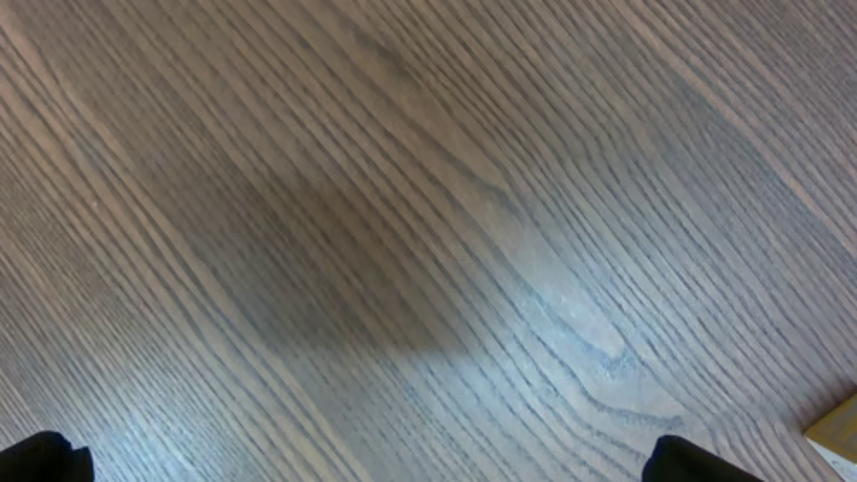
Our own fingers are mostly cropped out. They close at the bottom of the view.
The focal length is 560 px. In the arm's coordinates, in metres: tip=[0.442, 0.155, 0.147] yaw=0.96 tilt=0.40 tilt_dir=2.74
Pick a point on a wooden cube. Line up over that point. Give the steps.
Wooden cube: pixel (854, 437)
Where the gripper would land: (376, 326)
Error right in the picture ~ 0.181 m
Error up in the picture ~ -0.036 m
Picture right, in the arm's axes = (cos(yaw), sin(yaw)) = (cos(0.96), sin(0.96)) = (0.574, 0.819)
Picture up, in the arm's axes = (-sin(yaw), cos(yaw)) = (-0.819, 0.574)
Move = error right * picture right + error up * picture up = 0.181 * (0.574, 0.819) + (-0.036) * (-0.819, 0.574) = (0.133, 0.128) m
Goal = tip + move = (0.442, 0.155) + (0.133, 0.128) = (0.575, 0.283) m
Length of the move = sqrt(0.133**2 + 0.128**2) = 0.185 m
Lined up before the move (within 0.02 m)? 0.185 >= 0.02, so no
